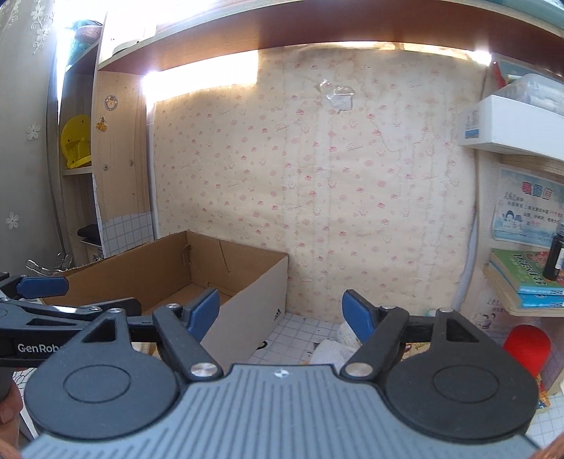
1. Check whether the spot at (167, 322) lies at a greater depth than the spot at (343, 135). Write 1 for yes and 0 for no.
0
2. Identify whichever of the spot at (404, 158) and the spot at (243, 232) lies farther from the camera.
The spot at (243, 232)
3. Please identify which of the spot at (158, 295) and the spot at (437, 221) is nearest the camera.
The spot at (437, 221)
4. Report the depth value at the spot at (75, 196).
49 cm
